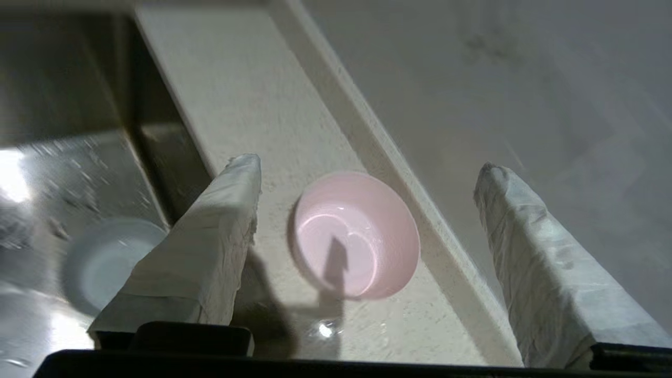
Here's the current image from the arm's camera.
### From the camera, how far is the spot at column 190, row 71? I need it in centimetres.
39.1

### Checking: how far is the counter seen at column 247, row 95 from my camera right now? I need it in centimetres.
40.5

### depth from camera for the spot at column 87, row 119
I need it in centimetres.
46.1

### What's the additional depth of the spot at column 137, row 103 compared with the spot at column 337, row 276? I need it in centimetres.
12.9

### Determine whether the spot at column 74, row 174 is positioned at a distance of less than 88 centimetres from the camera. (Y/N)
Y

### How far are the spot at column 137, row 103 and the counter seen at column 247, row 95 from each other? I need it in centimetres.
17.4

